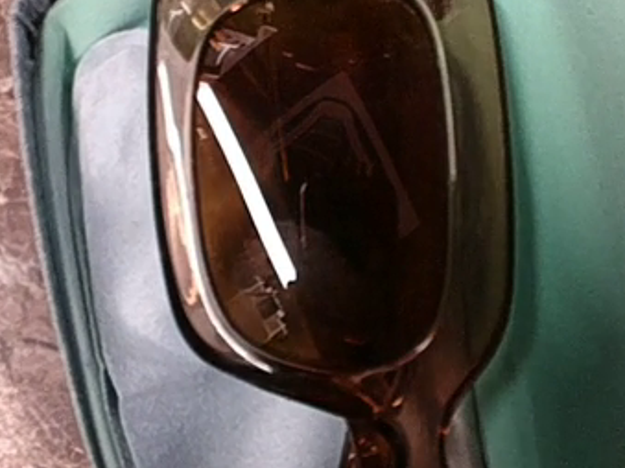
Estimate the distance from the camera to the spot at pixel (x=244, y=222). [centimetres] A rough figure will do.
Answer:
Roughly 8 cm from the viewpoint.
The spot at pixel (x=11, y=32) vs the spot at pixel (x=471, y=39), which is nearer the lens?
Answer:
The spot at pixel (x=471, y=39) is nearer.
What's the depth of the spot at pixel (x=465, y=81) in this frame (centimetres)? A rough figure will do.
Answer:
8 cm or so.
